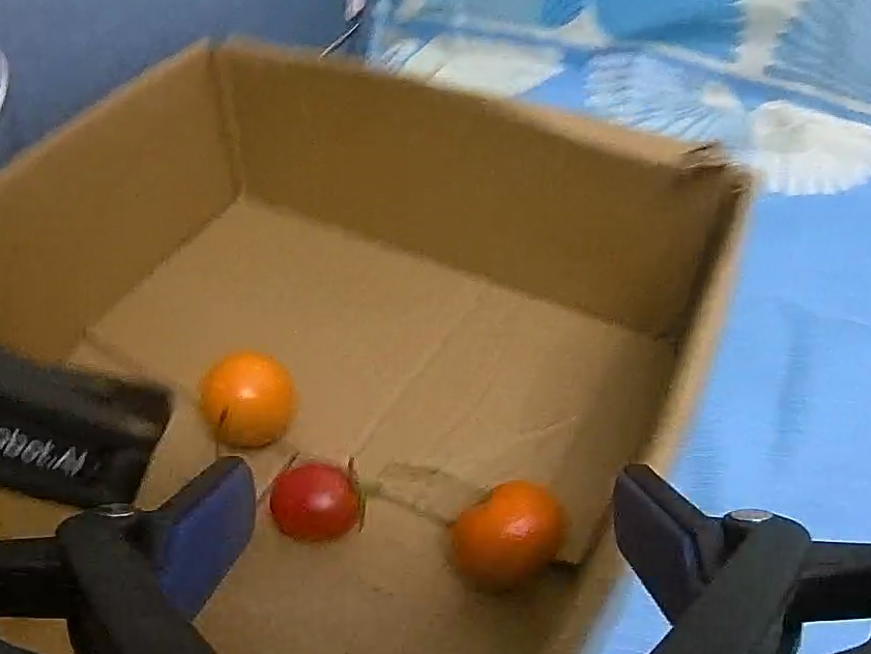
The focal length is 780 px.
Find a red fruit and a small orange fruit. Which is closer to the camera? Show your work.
Red fruit: pixel (313, 503), depth ≈ 27.4 cm
Small orange fruit: pixel (249, 404), depth ≈ 30.4 cm
Depths: 27.4 < 30.4
Answer: red fruit
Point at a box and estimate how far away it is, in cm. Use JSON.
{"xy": [491, 292], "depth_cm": 39.1}
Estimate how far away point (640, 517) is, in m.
0.11
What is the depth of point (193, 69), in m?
0.38
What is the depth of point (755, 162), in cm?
52.5
